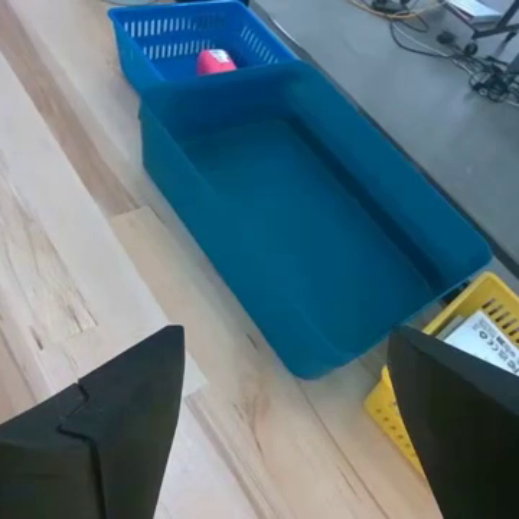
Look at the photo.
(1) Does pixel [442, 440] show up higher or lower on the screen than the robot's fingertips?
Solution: lower
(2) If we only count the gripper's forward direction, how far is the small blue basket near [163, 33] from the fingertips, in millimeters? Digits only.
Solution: 416
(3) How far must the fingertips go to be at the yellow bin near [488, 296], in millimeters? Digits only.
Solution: 313
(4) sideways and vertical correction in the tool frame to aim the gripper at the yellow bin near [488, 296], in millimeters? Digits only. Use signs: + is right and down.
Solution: 180, 98
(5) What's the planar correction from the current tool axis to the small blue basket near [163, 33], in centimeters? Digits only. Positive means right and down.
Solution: -9.1, -10.5
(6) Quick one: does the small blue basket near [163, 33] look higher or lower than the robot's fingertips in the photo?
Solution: higher
